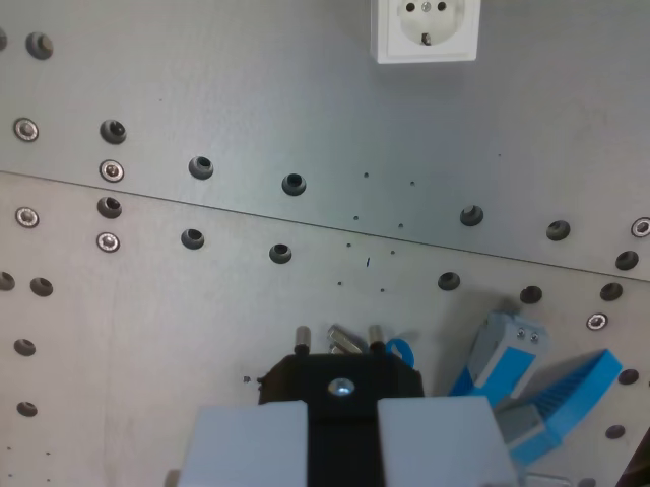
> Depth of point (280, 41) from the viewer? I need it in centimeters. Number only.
42
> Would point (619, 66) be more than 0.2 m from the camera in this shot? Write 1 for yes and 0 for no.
1
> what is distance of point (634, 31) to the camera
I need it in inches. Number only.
16
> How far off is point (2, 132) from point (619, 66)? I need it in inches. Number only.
17
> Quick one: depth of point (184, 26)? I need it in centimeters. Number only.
42
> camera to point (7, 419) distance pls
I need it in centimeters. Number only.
57
